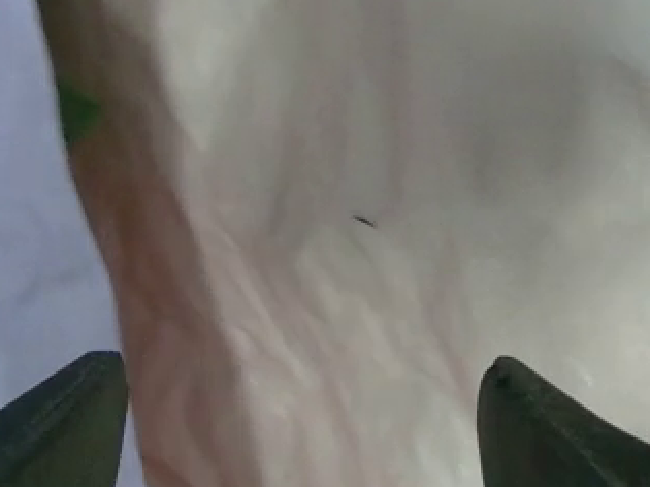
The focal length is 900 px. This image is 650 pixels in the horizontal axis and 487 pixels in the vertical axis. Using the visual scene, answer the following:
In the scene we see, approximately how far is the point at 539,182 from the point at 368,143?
0.125ft

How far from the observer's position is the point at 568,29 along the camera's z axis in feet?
0.589

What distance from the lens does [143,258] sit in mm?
226

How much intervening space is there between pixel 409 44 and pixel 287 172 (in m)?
0.040

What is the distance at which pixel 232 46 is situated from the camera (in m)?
0.203

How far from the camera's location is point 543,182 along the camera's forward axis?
189 mm

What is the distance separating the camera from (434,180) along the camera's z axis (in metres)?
0.197

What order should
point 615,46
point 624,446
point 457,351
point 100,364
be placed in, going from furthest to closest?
point 457,351, point 615,46, point 100,364, point 624,446

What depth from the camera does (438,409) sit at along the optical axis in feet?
0.692

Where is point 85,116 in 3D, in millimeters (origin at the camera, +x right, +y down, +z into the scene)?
(-59, -31, 220)

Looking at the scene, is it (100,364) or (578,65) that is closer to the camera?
(100,364)

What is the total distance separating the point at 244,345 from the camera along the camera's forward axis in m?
0.224

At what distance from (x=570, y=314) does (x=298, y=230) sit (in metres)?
0.064

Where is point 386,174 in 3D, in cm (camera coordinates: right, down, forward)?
(1.4, -1.5, 20.0)

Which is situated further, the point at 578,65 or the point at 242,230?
the point at 242,230

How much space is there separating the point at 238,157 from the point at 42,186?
47 mm

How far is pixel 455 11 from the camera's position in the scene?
0.186 m

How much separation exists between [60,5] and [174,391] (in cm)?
10.1

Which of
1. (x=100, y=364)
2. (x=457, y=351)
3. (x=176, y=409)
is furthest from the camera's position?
(x=176, y=409)

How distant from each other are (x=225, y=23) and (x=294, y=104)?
0.078ft

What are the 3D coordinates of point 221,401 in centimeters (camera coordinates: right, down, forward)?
(-2.7, 4.1, 23.0)

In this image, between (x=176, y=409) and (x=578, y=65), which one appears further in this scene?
(x=176, y=409)

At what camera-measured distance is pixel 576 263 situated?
0.628ft
